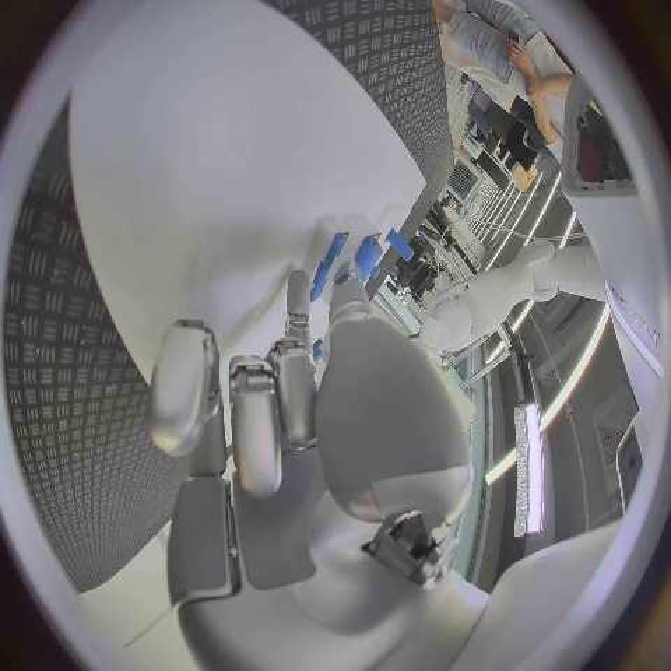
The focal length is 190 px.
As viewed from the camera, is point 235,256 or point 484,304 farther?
point 484,304

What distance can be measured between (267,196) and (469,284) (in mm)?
438

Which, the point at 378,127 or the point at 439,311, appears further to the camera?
the point at 439,311

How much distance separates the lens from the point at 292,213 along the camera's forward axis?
0.286ft

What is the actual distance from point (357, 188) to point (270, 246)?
0.238 ft

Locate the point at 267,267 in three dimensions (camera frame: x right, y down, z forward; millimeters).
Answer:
(-34, -30, 99)

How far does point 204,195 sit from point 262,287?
0.197 ft

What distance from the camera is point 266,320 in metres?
0.134

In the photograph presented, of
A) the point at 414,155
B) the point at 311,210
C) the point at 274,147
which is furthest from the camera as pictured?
the point at 414,155

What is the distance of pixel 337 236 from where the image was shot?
113 millimetres

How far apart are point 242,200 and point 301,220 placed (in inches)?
1.58

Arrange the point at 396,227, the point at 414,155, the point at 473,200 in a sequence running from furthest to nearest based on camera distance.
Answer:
the point at 473,200 > the point at 396,227 > the point at 414,155

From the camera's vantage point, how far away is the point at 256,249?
8.4 centimetres

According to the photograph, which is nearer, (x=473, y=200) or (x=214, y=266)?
(x=214, y=266)

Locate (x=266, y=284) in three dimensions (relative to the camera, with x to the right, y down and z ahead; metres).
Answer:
(-0.038, -0.024, 0.107)

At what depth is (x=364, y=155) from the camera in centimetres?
9.7

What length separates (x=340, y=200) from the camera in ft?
0.366

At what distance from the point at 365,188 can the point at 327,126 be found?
0.068m

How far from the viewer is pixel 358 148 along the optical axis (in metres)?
0.089

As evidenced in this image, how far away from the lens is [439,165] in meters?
0.259

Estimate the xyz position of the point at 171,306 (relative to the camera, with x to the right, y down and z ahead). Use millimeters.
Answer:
(-65, -9, 61)

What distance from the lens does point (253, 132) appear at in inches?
1.78

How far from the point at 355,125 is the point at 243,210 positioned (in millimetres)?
69
